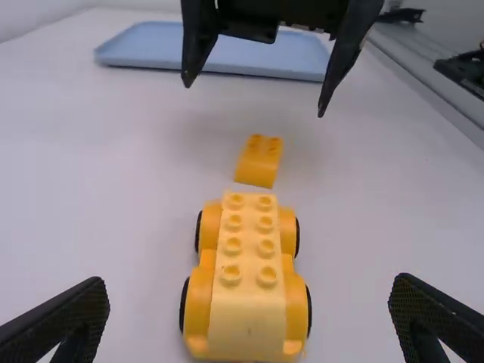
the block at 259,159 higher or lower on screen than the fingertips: Higher
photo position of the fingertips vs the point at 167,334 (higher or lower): Higher
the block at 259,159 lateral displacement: Right 0.9 cm
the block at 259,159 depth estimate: 24.4 cm
